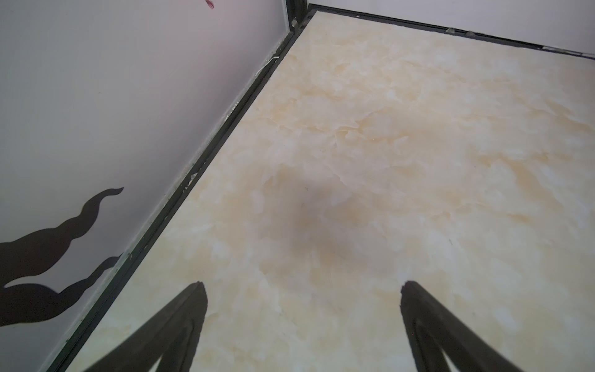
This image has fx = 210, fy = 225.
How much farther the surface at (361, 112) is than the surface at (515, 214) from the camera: 68 millimeters.
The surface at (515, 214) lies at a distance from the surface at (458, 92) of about 147 millimeters.
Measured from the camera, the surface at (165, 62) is 230 millimeters away.
